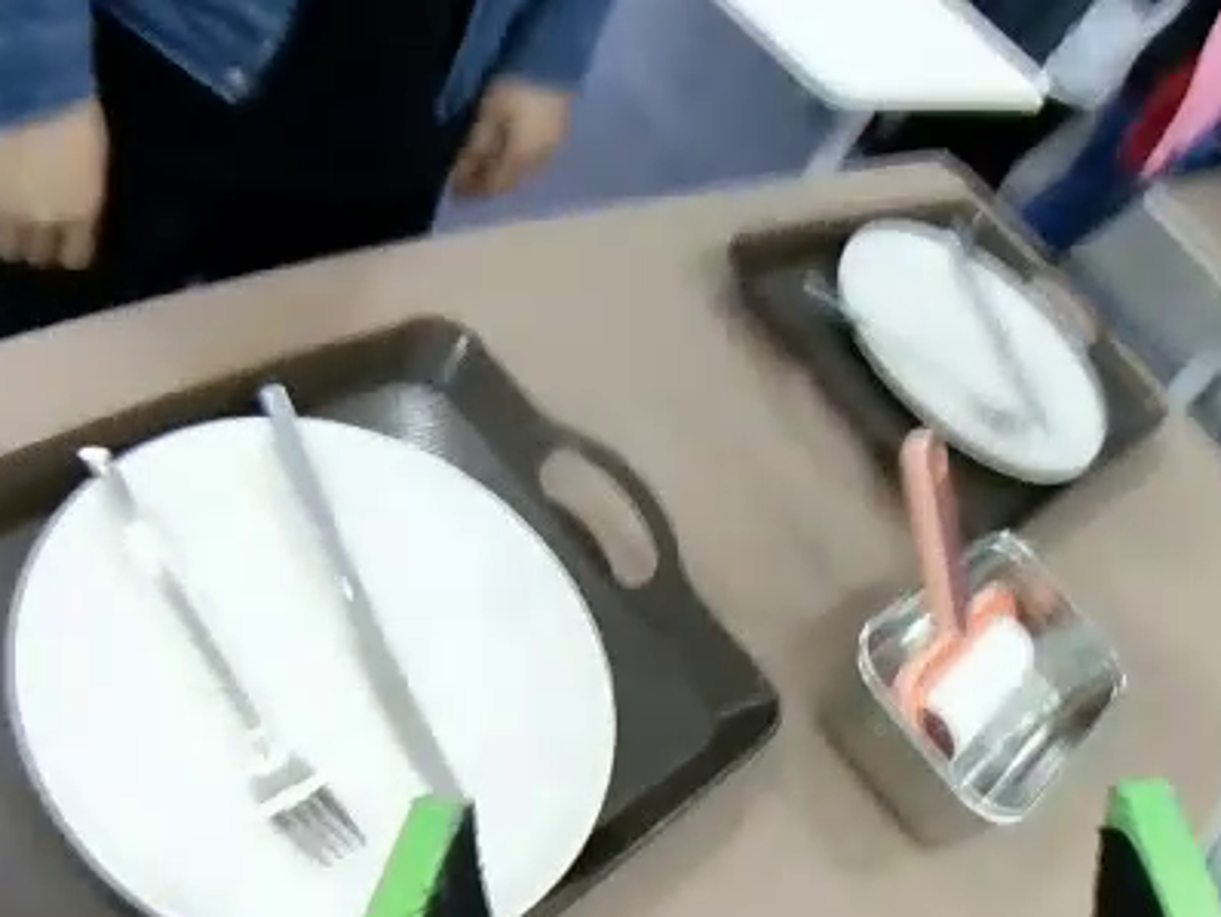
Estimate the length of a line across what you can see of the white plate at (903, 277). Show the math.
True span ≈ 26.0 cm
Edge pixels: (855, 236), (1085, 466)
Apparent span = sqrt((1085 - 855)^2 + (466 - 236)^2) = 325 px
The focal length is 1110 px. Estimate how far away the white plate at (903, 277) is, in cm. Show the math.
Distance = focal length * true span / apparent span = 1110 * 26.0 / 325 = 88.8 cm
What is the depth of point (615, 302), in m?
0.699
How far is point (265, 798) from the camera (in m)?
0.387
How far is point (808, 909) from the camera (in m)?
0.501
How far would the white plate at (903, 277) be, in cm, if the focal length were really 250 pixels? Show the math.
Distance = focal length * true span / apparent span = 250 * 26.0 / 325 = 20.0 cm
